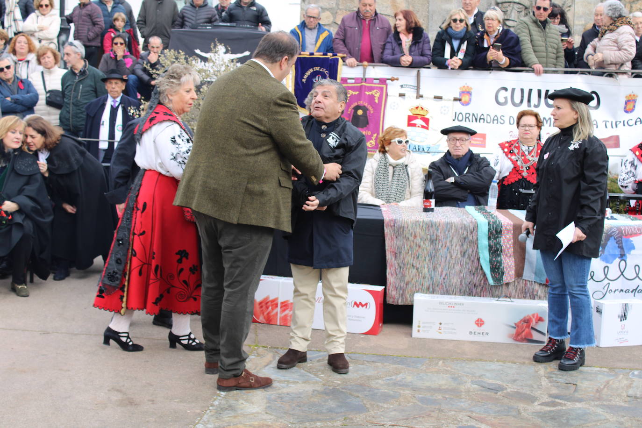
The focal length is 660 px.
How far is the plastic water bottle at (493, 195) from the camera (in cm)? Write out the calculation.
Endpoints: (495, 179), (491, 208)
Physical span ~ 28.8 cm
Apparent span = sqrt((495 - 491)**2 + (208 - 179)**2) = 29 px
Distance from the camera = focal length * physical span / apparent span = 660 * 28.8 / 29 = 655.4 cm
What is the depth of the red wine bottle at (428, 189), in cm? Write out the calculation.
Endpoints: (430, 170), (428, 212)
Physical span ~ 36.8 cm
Apparent span = sqrt((430 - 428)**2 + (212 - 170)**2) = 42 px
Distance from the camera = focal length * physical span / apparent span = 660 * 36.8 / 42 = 578.3 cm
